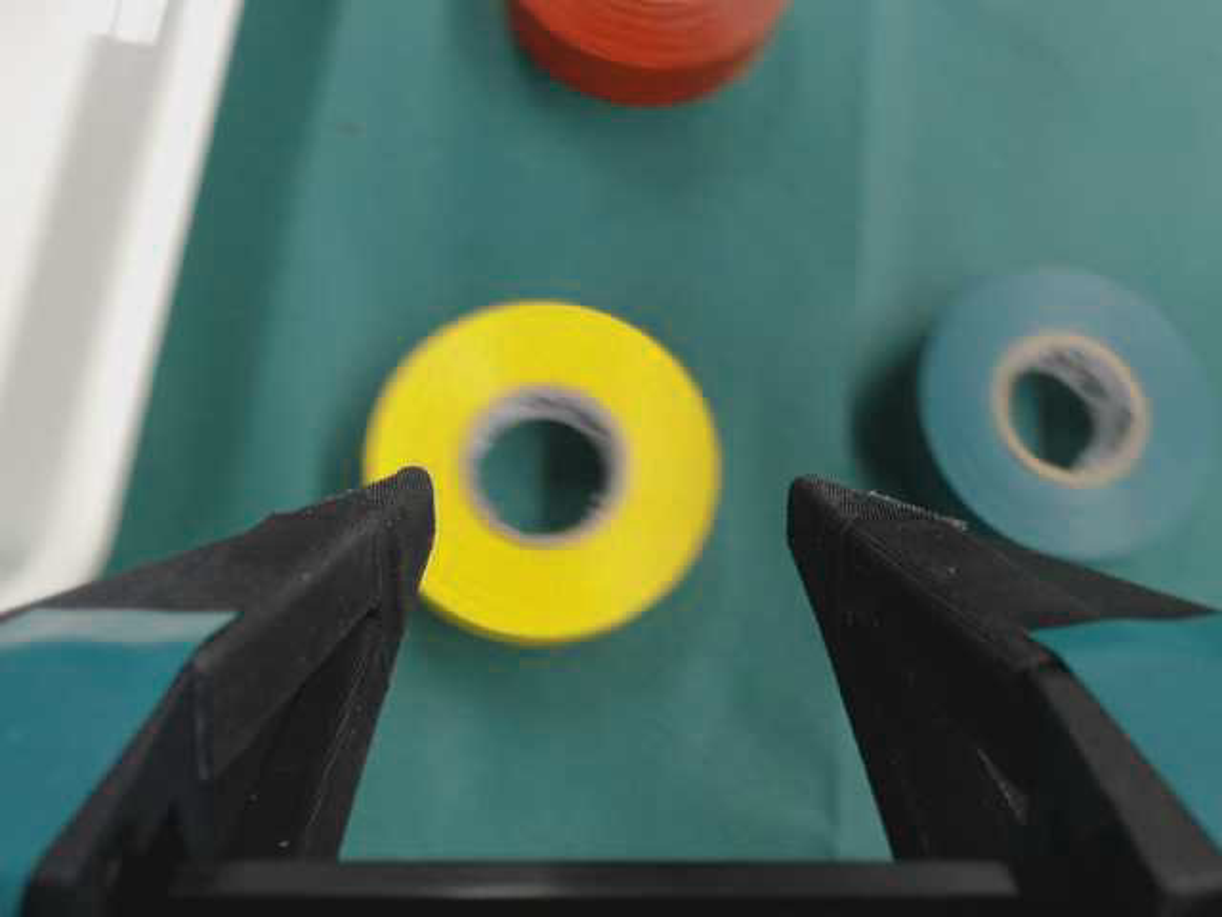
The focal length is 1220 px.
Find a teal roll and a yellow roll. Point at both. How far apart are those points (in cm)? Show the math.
Teal roll: at (1072, 325), depth ≈ 28.4 cm
Yellow roll: at (520, 362), depth ≈ 26.3 cm
Offset in the image plane ≈ 12.8 cm
Depth offset = 28.4 − 26.3 = 2.1 cm
Total distance = √(offset in the image plane² + depth offset²) = √(12.8² + 2.1²) = 13.0 cm
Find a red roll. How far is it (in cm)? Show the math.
Pixel: (631, 52)
Edges: (527, 52), (755, 52)
Size in the image = 755 − 527 = 228 px
True size ≈ 5.6 cm
Depth = focal length × true size ÷ size in the image = 1220 × 5.6 ÷ 228 = 30.0 cm
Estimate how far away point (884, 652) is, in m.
0.134
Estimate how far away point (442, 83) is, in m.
0.300
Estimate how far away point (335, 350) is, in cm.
27.7
